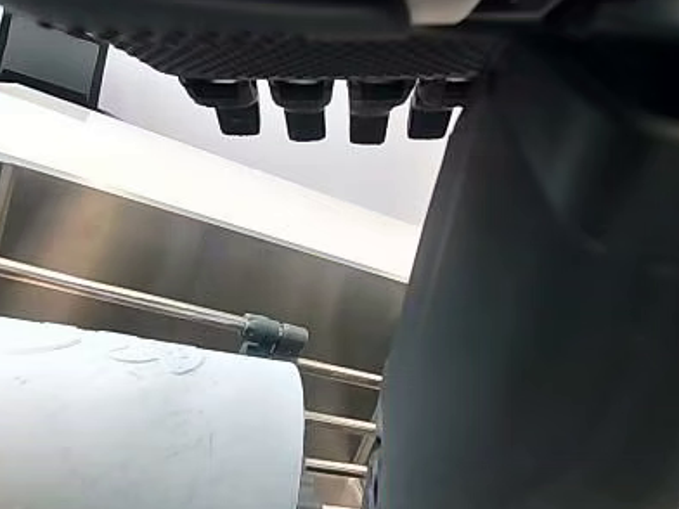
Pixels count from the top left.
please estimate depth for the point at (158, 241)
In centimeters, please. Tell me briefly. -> In camera coordinates, the point at (158, 241) has a depth of 38.8 cm.
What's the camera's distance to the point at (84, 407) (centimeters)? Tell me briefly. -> The point at (84, 407) has a depth from the camera of 12.8 cm.
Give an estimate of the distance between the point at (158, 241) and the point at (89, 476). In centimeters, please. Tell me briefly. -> A string stretched from the point at (158, 241) to the point at (89, 476) would measure 28.3 cm.
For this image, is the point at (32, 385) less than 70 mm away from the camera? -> No
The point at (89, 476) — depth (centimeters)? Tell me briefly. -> The point at (89, 476) appears at a camera distance of 12.3 cm.
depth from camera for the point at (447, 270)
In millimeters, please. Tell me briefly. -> The camera is separated from the point at (447, 270) by 63 mm.
